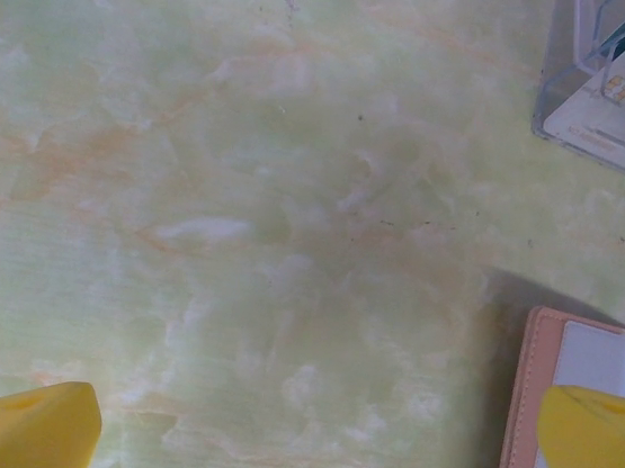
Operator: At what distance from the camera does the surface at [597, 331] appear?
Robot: 17.2 centimeters
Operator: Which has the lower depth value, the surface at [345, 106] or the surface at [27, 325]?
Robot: the surface at [27, 325]
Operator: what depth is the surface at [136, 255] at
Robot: 13.9 centimeters
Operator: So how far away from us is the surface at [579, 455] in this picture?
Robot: 8.1 centimeters
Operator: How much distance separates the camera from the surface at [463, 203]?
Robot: 17.7 centimeters
